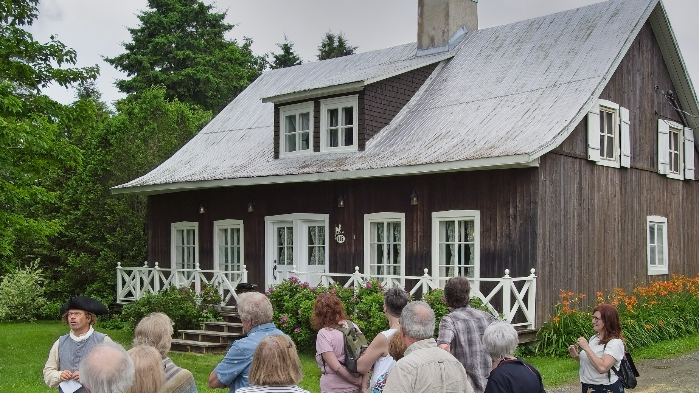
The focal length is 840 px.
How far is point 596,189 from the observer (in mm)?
15135

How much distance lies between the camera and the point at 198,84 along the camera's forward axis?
3710 centimetres

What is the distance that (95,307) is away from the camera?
5.66 m

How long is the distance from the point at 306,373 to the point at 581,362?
671 centimetres

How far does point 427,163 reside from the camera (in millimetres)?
13970

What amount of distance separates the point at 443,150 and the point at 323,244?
3.41 m

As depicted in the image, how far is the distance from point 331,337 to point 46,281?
58.6 ft

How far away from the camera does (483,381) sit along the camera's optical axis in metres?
5.94

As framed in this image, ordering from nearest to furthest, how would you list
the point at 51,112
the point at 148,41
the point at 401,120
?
the point at 51,112 < the point at 401,120 < the point at 148,41

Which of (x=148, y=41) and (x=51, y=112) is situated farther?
(x=148, y=41)

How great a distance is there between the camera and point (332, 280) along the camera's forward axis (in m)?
16.0

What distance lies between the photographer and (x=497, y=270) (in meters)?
14.1

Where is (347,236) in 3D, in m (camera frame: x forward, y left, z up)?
(15.95, 0.03, -0.75)

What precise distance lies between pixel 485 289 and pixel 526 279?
111 cm

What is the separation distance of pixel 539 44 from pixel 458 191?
4.31 meters

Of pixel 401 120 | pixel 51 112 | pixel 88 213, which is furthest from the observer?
pixel 88 213

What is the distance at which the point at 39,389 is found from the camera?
447 inches

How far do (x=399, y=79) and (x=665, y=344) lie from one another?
7128mm

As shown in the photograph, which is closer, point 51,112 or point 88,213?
point 51,112

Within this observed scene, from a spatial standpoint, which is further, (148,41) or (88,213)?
(148,41)

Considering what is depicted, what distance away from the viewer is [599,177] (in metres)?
15.2

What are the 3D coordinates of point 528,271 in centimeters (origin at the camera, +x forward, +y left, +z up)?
(1366, -293, -122)

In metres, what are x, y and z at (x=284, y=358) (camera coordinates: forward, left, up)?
(4.23, 0.33, -0.81)
